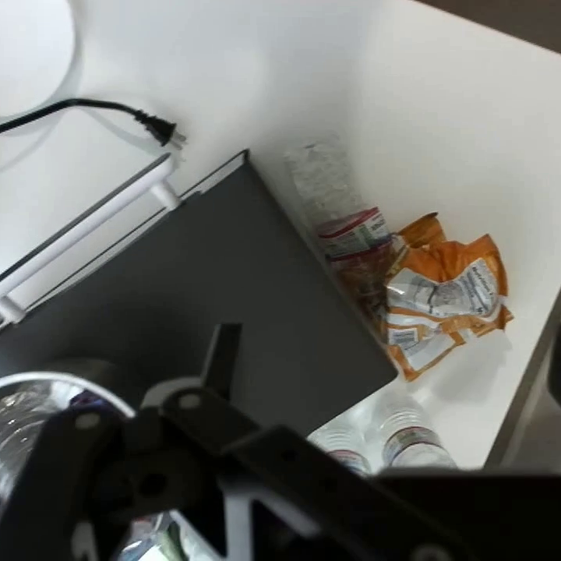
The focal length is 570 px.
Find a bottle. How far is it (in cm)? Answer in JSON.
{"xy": [400, 429], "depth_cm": 55.8}
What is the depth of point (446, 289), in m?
0.55
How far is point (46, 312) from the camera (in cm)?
43.2
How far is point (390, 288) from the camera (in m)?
0.56
